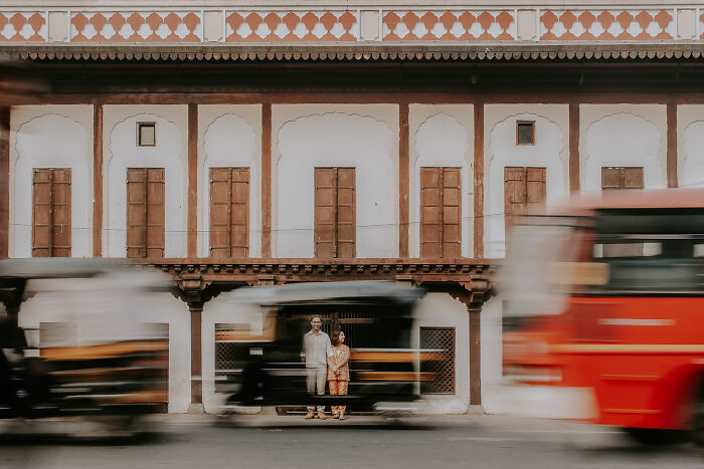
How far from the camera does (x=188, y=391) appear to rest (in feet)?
82.2

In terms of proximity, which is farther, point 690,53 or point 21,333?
point 690,53

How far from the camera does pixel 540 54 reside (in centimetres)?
2369

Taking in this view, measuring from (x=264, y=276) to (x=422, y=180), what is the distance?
13.8ft

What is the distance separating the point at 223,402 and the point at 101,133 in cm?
1051

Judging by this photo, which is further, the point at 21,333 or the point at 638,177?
the point at 638,177

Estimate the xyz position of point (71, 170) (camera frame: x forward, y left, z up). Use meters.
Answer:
(24.91, 6.39, 1.47)

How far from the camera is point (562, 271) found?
451 inches

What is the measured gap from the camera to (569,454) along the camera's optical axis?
11805 millimetres

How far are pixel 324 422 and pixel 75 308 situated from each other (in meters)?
5.96

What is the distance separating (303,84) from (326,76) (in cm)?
56

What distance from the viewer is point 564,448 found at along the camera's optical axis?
40.9ft

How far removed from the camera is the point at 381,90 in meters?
24.9

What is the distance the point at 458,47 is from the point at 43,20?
9.49m

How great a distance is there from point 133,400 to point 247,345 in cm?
378

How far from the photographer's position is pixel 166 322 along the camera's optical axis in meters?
25.1

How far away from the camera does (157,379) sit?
12.9 m

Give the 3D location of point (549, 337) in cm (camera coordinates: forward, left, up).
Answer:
(1131, -205, -107)

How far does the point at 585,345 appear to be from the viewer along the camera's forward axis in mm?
11219

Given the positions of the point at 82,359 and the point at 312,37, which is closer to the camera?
the point at 82,359

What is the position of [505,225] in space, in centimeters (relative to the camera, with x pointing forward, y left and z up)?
(2459, -346, 20)
